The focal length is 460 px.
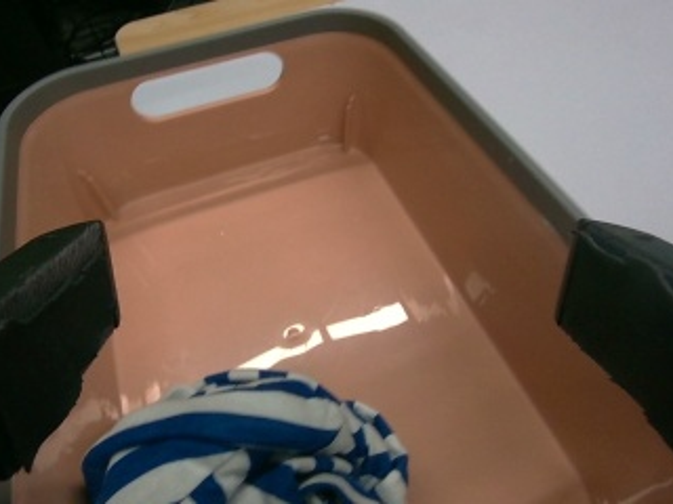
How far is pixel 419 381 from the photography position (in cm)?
21.7

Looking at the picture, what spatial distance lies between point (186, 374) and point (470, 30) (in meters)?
0.36

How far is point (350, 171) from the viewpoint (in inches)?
11.53

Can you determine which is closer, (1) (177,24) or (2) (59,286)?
(2) (59,286)

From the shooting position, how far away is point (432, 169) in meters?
0.23

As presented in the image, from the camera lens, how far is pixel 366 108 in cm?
27.5

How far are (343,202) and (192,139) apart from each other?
9.7cm

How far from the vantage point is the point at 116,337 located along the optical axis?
22.8 cm

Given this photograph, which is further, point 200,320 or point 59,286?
point 200,320

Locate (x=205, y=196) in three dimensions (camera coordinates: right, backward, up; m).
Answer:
(-0.083, -0.282, 0.035)

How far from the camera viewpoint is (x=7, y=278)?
0.205 feet

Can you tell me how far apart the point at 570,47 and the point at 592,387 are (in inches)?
12.29

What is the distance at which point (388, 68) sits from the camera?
24.2 cm

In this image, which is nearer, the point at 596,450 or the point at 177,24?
the point at 596,450

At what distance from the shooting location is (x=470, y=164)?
0.657 feet

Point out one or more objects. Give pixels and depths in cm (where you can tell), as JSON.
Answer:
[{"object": "cloth", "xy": [249, 450]}, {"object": "basin floor", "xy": [301, 261], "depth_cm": 25.5}]

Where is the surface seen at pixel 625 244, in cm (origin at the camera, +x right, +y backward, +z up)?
(4.6, -7.6, 0.1)

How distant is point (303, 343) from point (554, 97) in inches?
10.33
